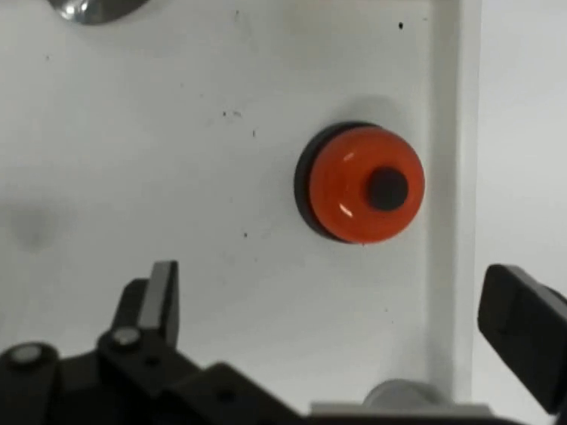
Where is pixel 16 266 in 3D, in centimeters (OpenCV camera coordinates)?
(-14.3, 2.9, 28.3)

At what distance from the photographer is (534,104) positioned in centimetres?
38.8

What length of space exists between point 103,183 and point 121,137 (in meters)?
0.027

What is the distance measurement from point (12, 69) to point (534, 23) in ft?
1.051

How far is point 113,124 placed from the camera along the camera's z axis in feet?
0.960

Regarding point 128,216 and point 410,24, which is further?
point 410,24

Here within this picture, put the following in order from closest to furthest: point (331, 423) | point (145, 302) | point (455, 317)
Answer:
point (331, 423) → point (145, 302) → point (455, 317)

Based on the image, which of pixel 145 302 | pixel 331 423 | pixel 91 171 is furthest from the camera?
pixel 91 171

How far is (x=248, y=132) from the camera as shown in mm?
320

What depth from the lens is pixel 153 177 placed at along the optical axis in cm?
30.4

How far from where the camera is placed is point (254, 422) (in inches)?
3.36

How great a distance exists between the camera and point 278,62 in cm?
32.1

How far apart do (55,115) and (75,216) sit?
0.179 feet

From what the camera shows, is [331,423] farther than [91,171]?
No

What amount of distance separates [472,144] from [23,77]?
10.73 inches

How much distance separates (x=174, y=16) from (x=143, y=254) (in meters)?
0.132

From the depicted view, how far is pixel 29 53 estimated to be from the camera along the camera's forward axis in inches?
10.76

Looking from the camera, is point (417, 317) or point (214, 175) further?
point (417, 317)

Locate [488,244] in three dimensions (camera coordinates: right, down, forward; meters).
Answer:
(0.136, 0.022, 0.390)

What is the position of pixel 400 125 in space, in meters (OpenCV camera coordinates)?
(0.071, -0.054, 0.354)

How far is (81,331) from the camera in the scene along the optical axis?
0.986 ft

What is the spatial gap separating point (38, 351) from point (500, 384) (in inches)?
14.90

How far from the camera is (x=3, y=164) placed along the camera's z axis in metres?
0.275
